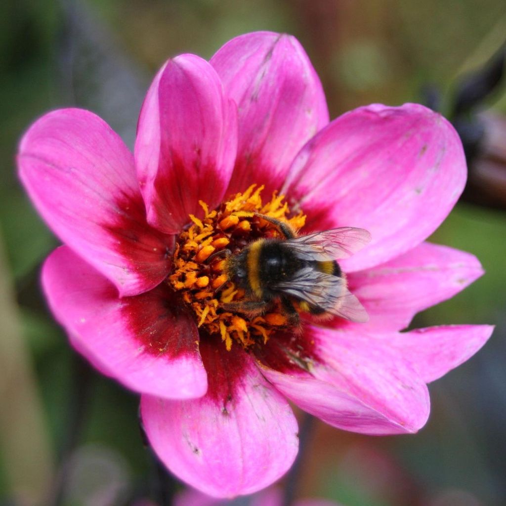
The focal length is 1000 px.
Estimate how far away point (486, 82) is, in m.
0.17
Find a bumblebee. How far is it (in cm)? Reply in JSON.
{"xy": [297, 274], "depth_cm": 13.7}
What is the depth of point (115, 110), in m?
0.17
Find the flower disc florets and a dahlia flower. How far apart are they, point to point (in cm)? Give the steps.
Flower disc florets: pixel (211, 264), depth ~ 14.4 cm
Dahlia flower: pixel (212, 209), depth ~ 15.2 cm
Difference across the image ~ 0.8 cm
Depth difference = 15.2 - 14.4 = 0.8 cm
Straight-line distance = sqrt(difference across the image**2 + depth difference**2) = sqrt(0.8**2 + 0.8**2) = 1.1 cm
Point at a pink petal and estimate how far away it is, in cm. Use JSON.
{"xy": [92, 196], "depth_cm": 13.3}
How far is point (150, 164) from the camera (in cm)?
13.3
